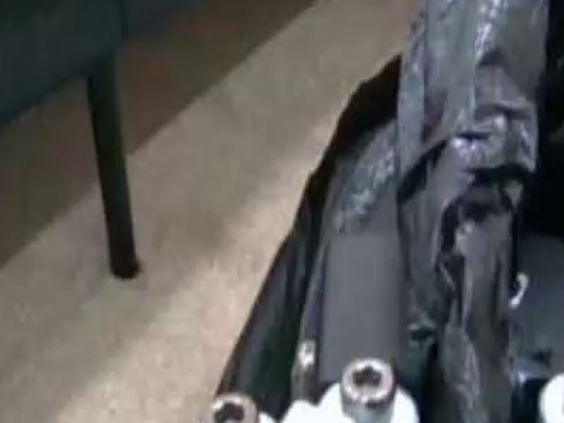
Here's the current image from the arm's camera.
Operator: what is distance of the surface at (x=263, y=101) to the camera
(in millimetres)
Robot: about 906 millimetres
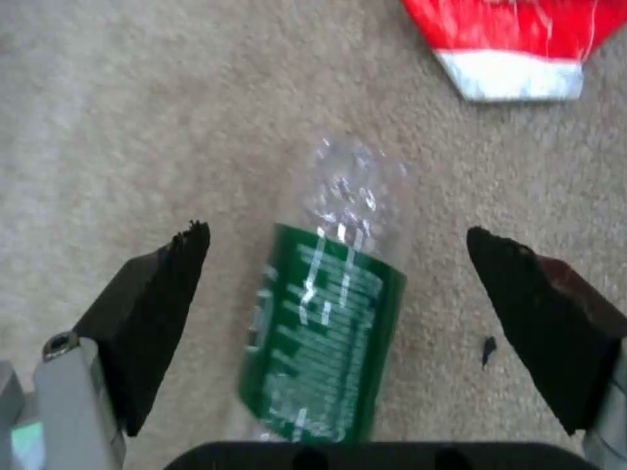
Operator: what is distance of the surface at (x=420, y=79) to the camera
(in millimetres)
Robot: about 197 millimetres
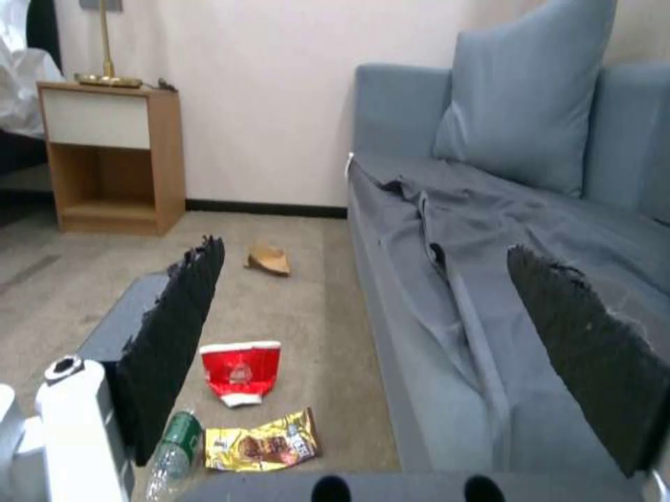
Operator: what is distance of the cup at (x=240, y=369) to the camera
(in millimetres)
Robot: about 737 millimetres
